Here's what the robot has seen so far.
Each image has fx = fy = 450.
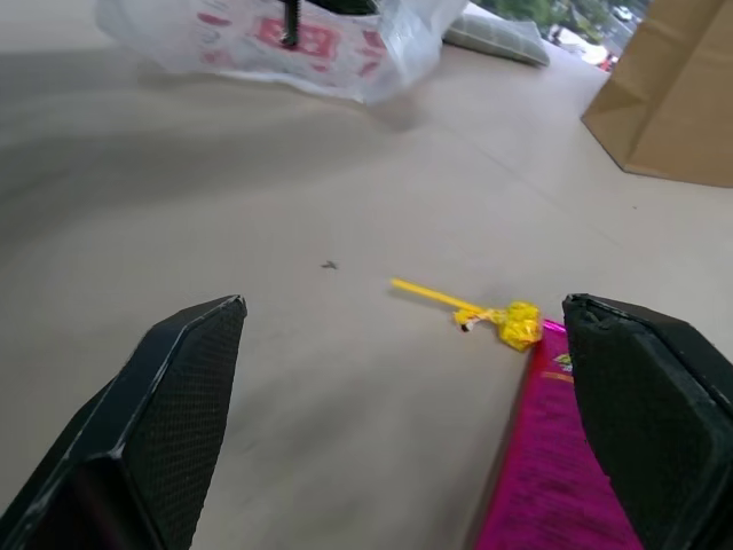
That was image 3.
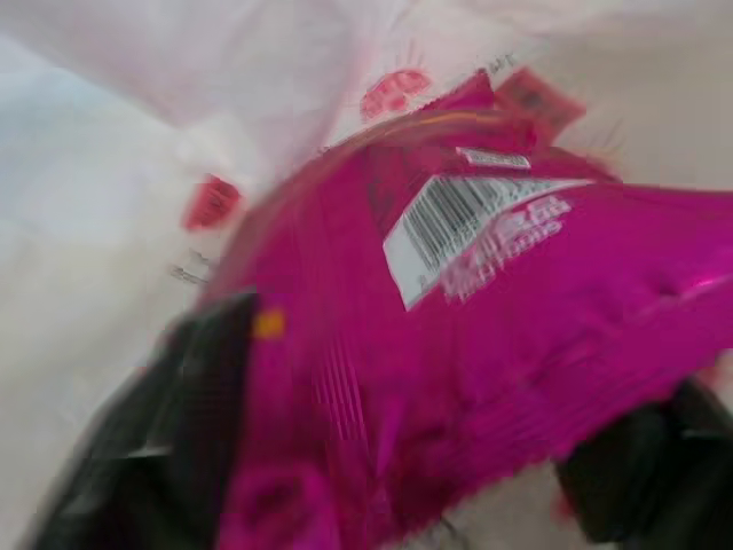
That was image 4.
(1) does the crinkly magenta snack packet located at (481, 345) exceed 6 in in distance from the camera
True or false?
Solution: false
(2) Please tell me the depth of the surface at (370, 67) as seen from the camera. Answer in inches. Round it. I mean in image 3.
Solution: 15 in
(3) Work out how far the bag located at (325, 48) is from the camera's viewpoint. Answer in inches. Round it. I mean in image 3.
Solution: 15 in
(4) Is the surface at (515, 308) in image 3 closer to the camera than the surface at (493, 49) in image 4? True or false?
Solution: false
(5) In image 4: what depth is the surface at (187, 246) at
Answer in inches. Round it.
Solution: 7 in
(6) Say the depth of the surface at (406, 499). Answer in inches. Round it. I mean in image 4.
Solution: 3 in
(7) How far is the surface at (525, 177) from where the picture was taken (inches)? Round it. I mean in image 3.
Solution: 14 in
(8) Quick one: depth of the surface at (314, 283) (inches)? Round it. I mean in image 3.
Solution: 9 in
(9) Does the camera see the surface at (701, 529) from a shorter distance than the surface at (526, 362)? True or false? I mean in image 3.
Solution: true
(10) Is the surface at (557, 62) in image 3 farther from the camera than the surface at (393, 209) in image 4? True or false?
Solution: true
